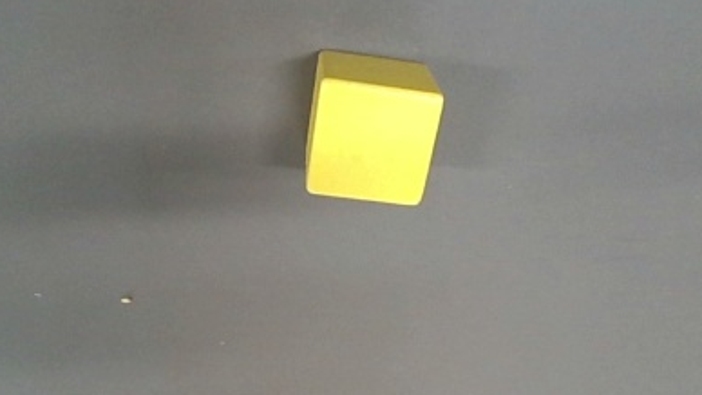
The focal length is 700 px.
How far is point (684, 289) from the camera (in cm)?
37.4
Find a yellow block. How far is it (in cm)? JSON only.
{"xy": [377, 111], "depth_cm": 27.5}
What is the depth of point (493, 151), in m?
0.335
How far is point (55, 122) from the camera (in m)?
0.322
